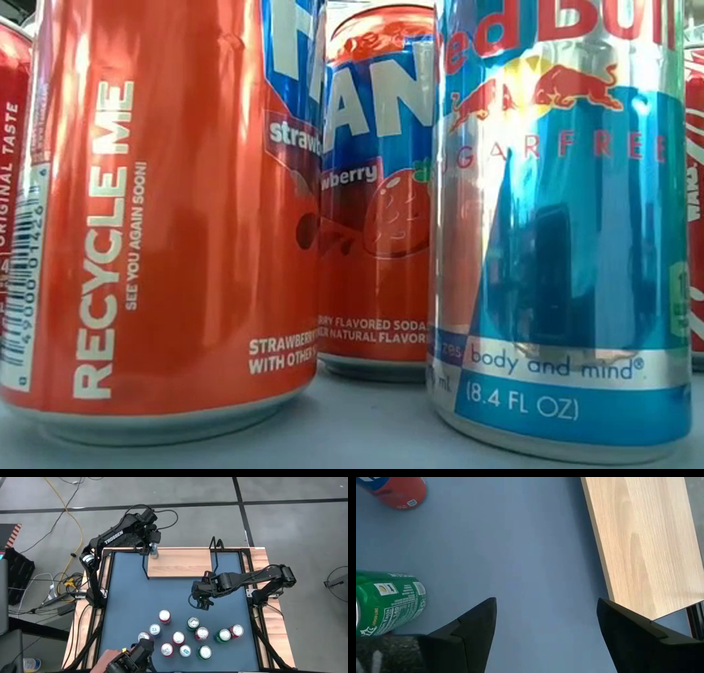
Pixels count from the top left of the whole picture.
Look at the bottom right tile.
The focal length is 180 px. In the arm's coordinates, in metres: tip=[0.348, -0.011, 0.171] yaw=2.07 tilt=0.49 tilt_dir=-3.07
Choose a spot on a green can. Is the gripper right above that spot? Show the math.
Green can: at (388, 607)
Going straight down, the gripper lands at: (515, 596)
Offset right in the picture ~ -0.122 m
Offset up in the picture ~ -0.006 m
Picture right, in the arm's axes = (cos(yaw), sin(yaw)) = (cos(2.07), sin(2.07)) = (-0.479, 0.878)
Picture up, in the arm's axes = (-sin(yaw), cos(yaw)) = (-0.878, -0.479)
Move = offset right * picture right + offset up * picture up = -0.122 * (-0.479, 0.878) + (-0.006) * (-0.878, -0.479) = (0.064, -0.104) m
Target = tip + move = (0.348, -0.011) + (0.064, -0.104) = (0.412, -0.115) m
Distance to move = sqrt(0.064**2 + (-0.104)**2) = 0.122 m
Lined up (within 0.02 m)? 0.122 >= 0.02, so no
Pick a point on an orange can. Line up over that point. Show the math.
Orange can: at (400, 490)
Going straight down, the gripper lands at: (515, 596)
Offset right in the picture ~ -0.140 m
Offset up in the picture ~ 0.123 m
Picture right, in the arm's axes = (cos(yaw), sin(yaw)) = (cos(2.07), sin(2.07)) = (-0.479, 0.878)
Picture up, in the arm's axes = (-sin(yaw), cos(yaw)) = (-0.878, -0.479)
Move = offset right * picture right + offset up * picture up = -0.140 * (-0.479, 0.878) + 0.123 * (-0.878, -0.479) = (-0.041, -0.182) m
Target = tip + move = (0.348, -0.011) + (-0.041, -0.182) = (0.307, -0.193) m
Distance to move = sqrt((-0.041)**2 + (-0.182)**2) = 0.187 m
Lined up to begin with (within 0.02 m)? 0.187 >= 0.02, so no
